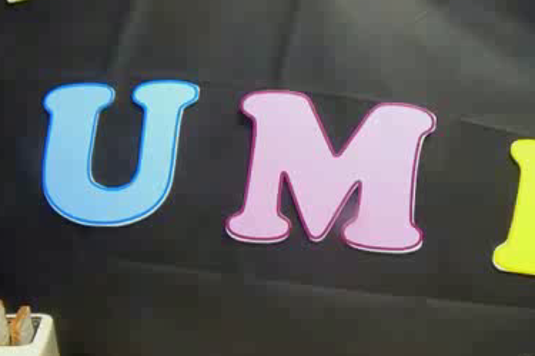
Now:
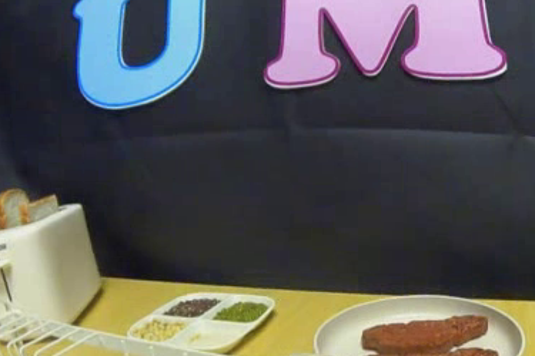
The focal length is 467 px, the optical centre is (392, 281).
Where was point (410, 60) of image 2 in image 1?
[348, 232]
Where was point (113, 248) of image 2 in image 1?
[69, 350]
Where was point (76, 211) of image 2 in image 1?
[49, 324]
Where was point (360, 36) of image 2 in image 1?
[311, 204]
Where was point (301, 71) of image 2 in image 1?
[258, 228]
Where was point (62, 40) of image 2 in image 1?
[28, 129]
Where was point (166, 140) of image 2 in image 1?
[125, 262]
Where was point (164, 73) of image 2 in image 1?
[132, 201]
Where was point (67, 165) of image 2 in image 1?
[22, 262]
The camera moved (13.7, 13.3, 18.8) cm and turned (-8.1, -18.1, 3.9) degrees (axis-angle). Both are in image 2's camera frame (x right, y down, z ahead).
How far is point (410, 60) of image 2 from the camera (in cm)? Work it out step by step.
In image 1: (348, 232)
Lens distortion: too large to triangulate
Depth by eye: about 57.2 cm
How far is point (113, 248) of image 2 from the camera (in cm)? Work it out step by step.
In image 1: (69, 350)
Lens distortion: too large to triangulate
Depth by eye: about 72.5 cm
